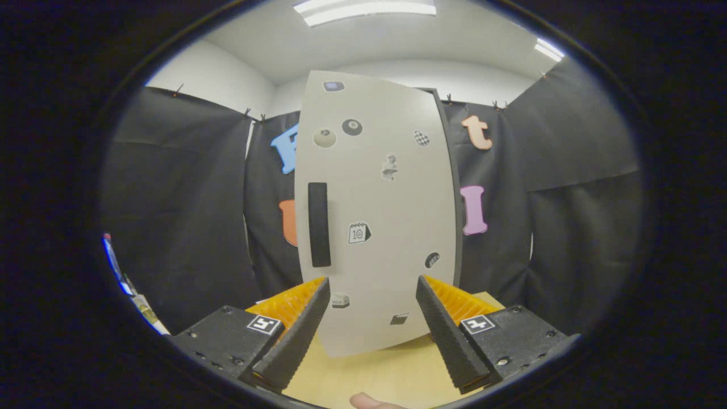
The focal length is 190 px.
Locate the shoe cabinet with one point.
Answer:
(377,216)

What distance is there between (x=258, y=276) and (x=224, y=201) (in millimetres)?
565

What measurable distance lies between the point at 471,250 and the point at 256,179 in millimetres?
1381

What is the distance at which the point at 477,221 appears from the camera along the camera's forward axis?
95.3cm

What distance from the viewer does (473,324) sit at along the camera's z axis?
0.07m

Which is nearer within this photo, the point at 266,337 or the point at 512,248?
the point at 266,337

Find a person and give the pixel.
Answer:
(369, 402)

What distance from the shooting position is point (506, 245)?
91.4cm

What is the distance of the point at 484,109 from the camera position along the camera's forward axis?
939 mm

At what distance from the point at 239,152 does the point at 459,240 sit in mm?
1273

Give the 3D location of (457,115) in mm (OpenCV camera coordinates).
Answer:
(587, -734, 978)

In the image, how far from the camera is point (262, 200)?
3.164 ft

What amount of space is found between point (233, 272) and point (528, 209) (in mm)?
1855

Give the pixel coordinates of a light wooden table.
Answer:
[375, 375]

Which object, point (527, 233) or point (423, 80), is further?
point (423, 80)

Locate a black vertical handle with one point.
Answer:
[319, 224]

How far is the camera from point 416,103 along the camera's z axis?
0.41 m

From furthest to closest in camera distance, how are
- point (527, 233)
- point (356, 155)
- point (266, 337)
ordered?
point (527, 233), point (356, 155), point (266, 337)

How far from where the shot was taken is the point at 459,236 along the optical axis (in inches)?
17.50

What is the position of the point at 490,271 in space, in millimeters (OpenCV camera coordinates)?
(763, 428, 936)

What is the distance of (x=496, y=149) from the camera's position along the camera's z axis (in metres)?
0.93
